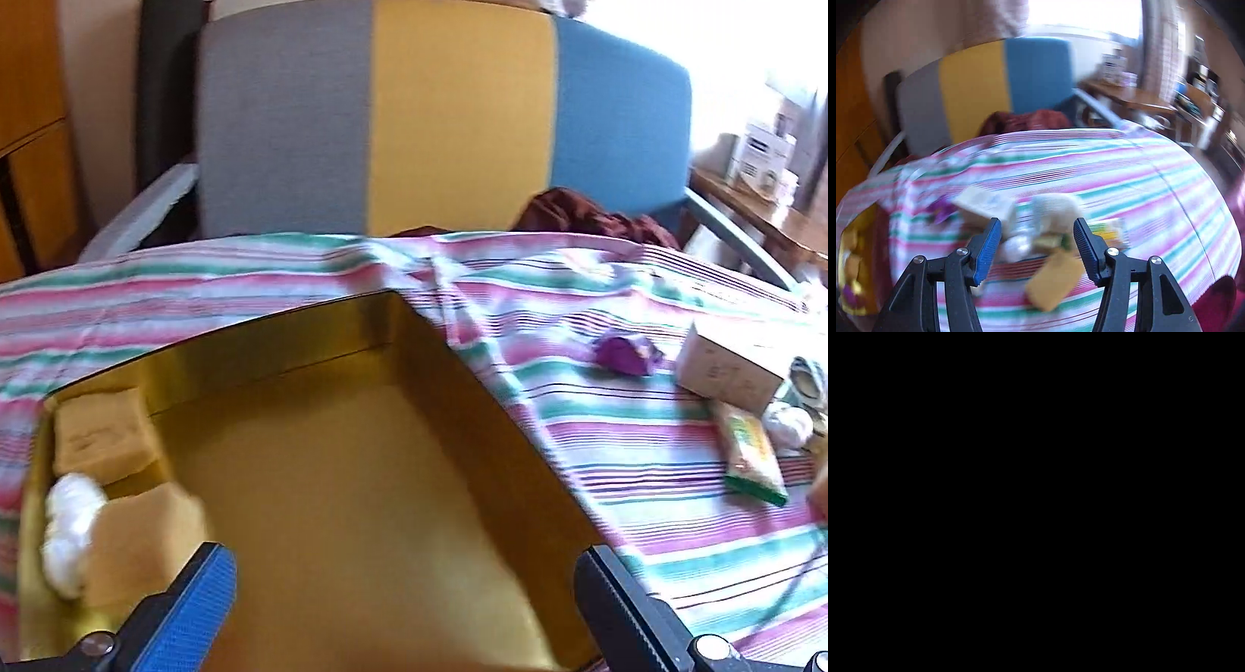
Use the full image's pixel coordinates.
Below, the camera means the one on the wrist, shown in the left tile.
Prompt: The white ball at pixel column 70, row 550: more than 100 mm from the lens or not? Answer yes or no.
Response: Yes.

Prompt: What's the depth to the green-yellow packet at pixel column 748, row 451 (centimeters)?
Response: 27.4 cm.

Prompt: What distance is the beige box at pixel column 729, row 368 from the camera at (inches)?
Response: 13.2 in.

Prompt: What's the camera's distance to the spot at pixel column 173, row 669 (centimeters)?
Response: 6.4 cm.

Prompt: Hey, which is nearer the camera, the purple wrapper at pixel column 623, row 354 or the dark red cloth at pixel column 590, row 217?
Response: The purple wrapper.

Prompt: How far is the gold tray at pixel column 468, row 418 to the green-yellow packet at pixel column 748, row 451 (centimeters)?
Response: 21.9 cm.

